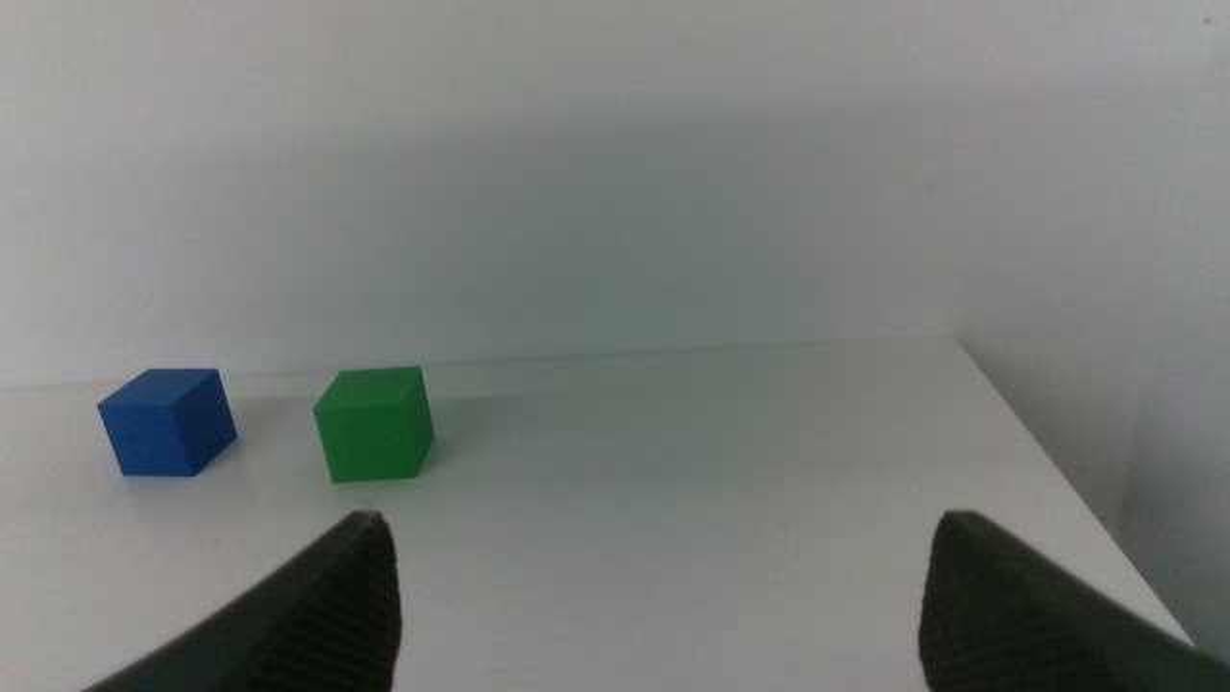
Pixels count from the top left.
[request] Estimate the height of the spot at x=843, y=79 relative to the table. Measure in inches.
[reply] 7.4 in
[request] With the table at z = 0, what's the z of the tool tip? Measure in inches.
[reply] 7.4 in
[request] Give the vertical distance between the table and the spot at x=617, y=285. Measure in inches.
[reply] 2.2 in
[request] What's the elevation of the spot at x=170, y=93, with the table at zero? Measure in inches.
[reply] 8.5 in
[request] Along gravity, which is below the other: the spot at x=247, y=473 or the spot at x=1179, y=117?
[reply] The spot at x=247, y=473
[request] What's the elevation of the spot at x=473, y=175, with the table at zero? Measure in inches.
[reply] 5.7 in
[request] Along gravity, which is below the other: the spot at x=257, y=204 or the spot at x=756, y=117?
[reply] The spot at x=257, y=204
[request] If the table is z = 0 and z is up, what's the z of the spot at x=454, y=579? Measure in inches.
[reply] 0.0 in
